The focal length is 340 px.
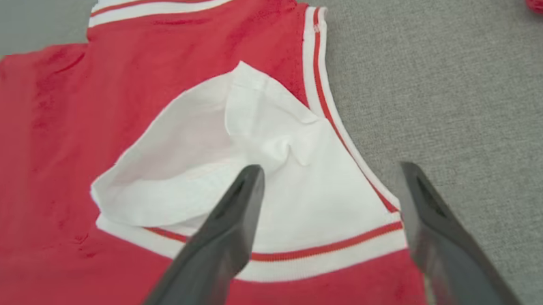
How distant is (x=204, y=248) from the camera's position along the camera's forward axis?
77mm

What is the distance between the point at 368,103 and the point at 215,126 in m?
0.087

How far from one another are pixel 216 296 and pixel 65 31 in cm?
32.8

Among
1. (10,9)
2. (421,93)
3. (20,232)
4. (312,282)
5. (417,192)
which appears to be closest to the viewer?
(417,192)

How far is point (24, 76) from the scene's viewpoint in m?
0.288

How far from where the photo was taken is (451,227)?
3.02 inches

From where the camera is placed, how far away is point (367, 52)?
0.203 meters

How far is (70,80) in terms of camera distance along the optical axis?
27.4 centimetres

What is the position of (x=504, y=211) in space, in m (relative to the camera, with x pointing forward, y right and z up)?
(0.147, 0.110, -0.028)

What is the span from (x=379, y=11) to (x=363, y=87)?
0.061 m

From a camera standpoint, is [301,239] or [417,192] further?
[301,239]

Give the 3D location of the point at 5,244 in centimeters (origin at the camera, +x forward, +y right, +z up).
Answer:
(23.0, -16.6, -5.8)

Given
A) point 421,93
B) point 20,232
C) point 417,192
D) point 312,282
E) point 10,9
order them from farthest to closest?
1. point 10,9
2. point 20,232
3. point 421,93
4. point 312,282
5. point 417,192

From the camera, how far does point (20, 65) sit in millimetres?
298

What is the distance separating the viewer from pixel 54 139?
0.834ft

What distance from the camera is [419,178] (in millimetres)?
93

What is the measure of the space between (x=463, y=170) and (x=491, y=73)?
6.1 cm

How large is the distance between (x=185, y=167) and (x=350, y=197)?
0.291ft

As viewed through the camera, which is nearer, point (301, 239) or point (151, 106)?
point (301, 239)

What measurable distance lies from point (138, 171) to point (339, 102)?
11.5 cm

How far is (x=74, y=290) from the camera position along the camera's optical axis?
0.203 metres

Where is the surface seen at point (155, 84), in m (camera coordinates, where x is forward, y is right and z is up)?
(0.238, -0.078, 0.046)

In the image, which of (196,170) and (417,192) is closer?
(417,192)
